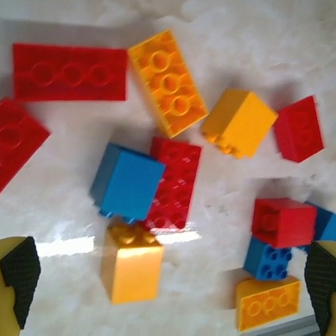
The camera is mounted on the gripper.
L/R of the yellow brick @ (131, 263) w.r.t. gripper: Left
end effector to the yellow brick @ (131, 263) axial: 88mm
